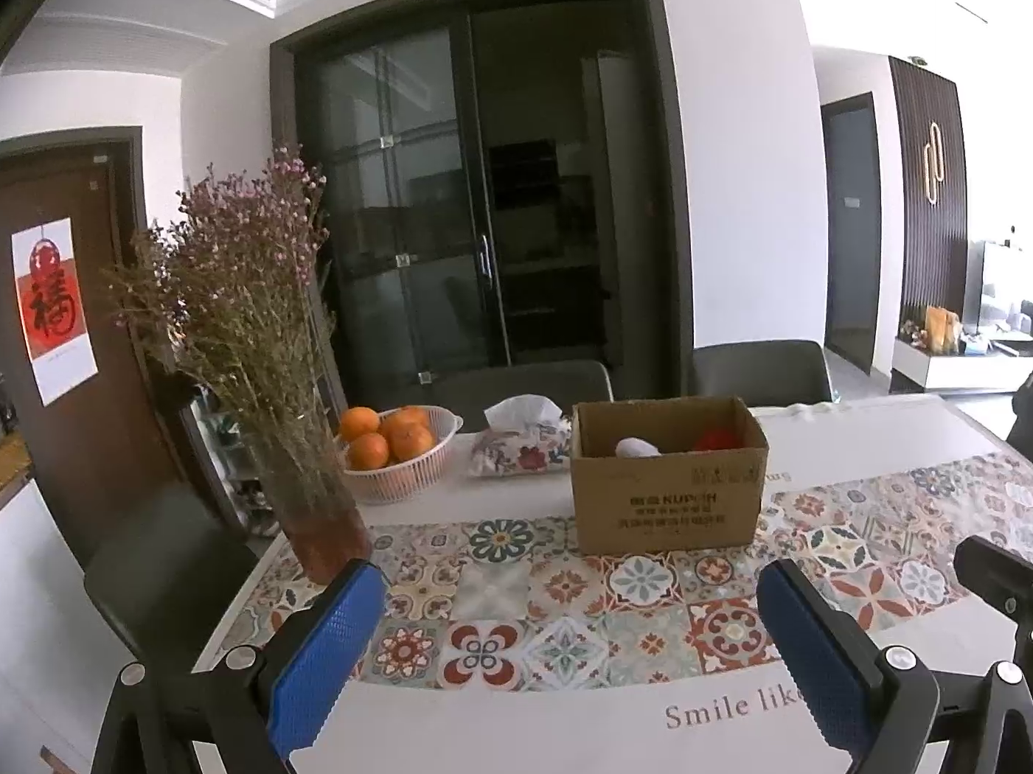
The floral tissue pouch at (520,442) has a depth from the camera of 76 centimetres.
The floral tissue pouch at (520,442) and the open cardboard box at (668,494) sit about 32 centimetres from each other.
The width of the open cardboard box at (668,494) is 23 centimetres.
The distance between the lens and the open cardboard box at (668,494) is 52 centimetres.
